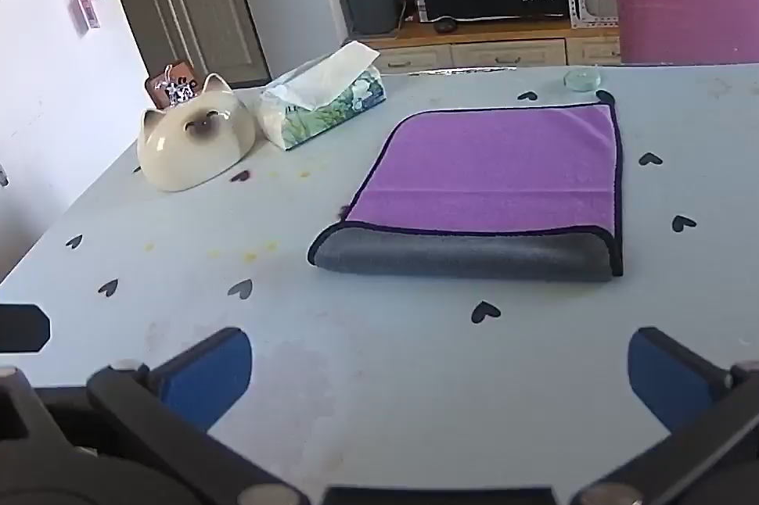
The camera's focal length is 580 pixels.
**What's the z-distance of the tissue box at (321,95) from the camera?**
It's 79.0 cm away.

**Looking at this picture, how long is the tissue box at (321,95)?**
Around 17.8 cm, longest side.

